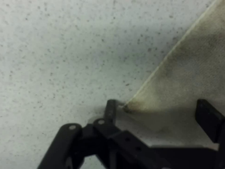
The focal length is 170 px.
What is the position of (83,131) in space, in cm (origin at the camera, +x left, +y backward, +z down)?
(1.9, -11.6, 3.1)

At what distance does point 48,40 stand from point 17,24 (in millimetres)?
23

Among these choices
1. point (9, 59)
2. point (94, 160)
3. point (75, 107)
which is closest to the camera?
point (9, 59)

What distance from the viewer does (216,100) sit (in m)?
0.160

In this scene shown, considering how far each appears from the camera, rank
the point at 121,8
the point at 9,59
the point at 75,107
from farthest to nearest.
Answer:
the point at 75,107
the point at 9,59
the point at 121,8

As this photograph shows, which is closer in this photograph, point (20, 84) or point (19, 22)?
point (19, 22)

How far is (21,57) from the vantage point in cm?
14.5

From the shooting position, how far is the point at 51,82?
0.508ft

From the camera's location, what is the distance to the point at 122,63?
146 millimetres

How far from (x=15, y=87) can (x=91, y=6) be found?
0.320 ft

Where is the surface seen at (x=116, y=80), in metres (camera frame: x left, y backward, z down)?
(-0.004, -0.153, -0.004)

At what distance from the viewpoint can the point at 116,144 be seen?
9.1 cm

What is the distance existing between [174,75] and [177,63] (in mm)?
10

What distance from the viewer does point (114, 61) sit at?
0.475 ft

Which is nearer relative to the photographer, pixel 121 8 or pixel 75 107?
pixel 121 8

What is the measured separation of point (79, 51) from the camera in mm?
142

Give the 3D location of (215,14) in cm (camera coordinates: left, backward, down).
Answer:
(-7.7, -12.5, -5.3)

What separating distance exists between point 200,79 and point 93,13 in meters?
0.106

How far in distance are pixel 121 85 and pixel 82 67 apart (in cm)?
3.7

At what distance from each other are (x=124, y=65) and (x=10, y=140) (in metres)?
0.146

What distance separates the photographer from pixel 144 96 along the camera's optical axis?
0.524ft

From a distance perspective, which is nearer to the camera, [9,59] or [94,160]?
[9,59]

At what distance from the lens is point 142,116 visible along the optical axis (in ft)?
0.558
